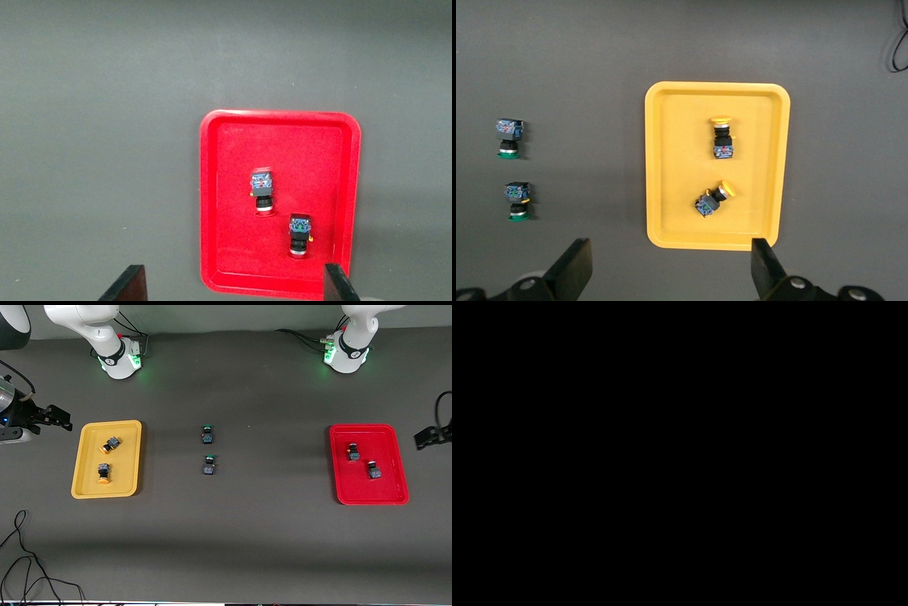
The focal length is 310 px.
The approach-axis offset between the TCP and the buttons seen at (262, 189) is 36 centimetres.
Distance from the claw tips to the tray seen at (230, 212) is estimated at 40 centimetres.
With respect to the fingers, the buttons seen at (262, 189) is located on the right.
